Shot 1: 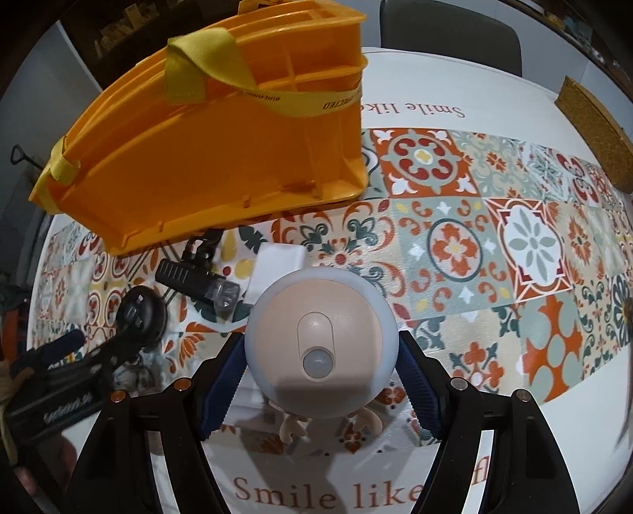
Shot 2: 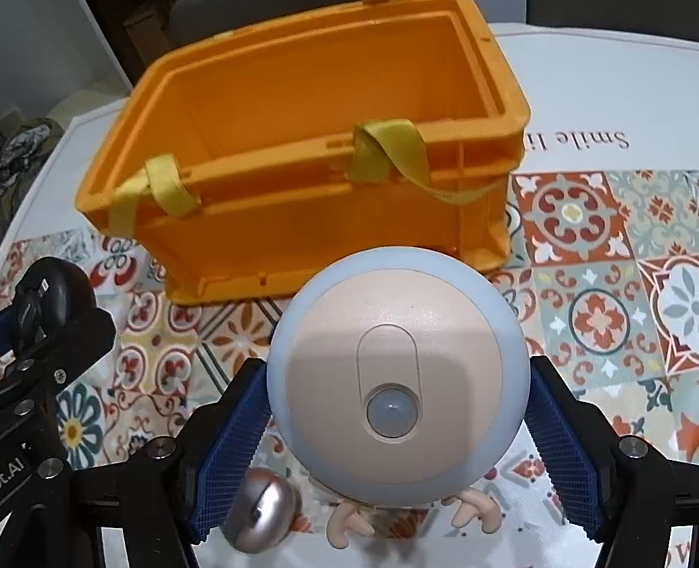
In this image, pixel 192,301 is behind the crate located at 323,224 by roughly seventy-three millimetres.
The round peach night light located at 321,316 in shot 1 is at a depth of ninety-two millimetres.
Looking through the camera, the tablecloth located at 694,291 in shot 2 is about two hundred fifty-five millimetres away.
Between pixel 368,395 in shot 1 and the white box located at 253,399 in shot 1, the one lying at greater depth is the white box located at 253,399 in shot 1.
